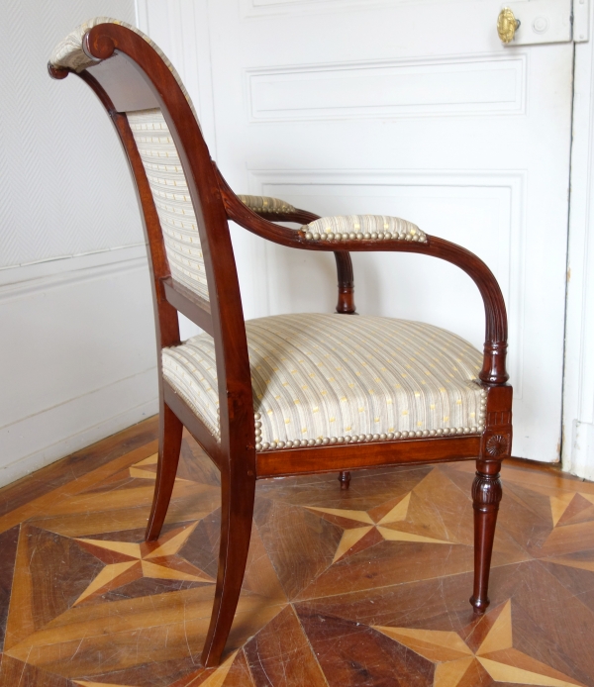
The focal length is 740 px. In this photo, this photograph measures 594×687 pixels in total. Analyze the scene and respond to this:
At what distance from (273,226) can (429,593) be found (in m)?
0.80

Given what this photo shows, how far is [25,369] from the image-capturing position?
2.03m

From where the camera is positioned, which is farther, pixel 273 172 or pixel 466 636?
pixel 273 172

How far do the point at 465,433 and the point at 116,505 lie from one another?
973 mm

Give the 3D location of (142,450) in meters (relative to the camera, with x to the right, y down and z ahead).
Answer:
(-0.45, 0.31, 2.17)

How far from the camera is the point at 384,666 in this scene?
1243 mm

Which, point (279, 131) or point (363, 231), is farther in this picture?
point (279, 131)

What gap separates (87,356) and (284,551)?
0.97 meters

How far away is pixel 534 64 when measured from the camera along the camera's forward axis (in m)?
1.76

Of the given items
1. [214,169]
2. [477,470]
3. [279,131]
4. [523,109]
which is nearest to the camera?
[214,169]

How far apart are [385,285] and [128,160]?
94cm

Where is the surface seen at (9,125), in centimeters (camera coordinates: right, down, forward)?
(-75, -57, 194)

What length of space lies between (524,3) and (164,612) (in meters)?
1.55

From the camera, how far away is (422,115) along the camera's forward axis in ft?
6.31

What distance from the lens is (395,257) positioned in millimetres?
2074

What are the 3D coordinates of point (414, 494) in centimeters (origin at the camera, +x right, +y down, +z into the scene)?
(29, 37, 184)

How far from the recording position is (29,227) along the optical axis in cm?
202

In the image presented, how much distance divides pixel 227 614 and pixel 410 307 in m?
1.11

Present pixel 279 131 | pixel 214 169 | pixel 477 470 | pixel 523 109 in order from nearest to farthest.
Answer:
pixel 214 169 → pixel 477 470 → pixel 523 109 → pixel 279 131

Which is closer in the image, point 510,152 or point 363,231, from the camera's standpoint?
point 363,231

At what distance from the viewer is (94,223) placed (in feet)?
7.34

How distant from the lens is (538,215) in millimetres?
1842

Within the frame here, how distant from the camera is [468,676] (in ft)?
3.98
